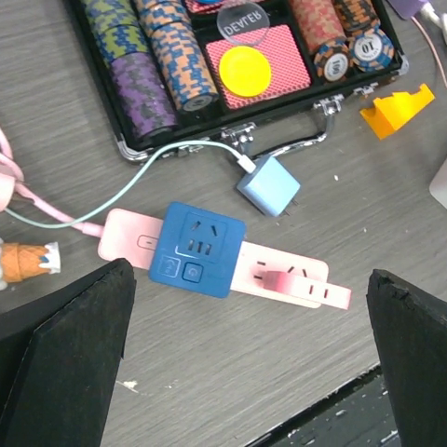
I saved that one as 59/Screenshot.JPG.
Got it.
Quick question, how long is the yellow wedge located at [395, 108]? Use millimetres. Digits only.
72

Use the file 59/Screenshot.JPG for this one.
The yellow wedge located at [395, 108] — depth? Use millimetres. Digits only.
409

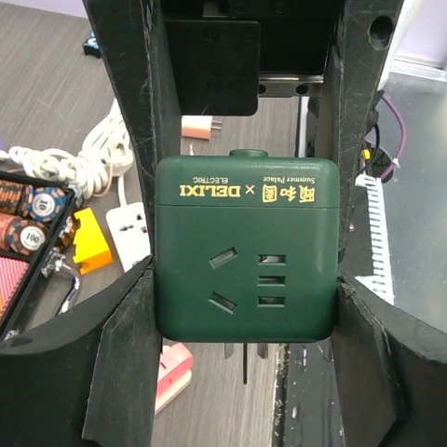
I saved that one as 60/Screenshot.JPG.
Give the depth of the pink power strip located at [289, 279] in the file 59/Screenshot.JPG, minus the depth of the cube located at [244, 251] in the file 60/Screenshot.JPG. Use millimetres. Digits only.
189

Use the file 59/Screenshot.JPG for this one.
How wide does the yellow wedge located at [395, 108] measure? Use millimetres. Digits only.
33

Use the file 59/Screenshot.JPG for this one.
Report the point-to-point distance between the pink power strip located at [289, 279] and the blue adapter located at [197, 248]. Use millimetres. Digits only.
75

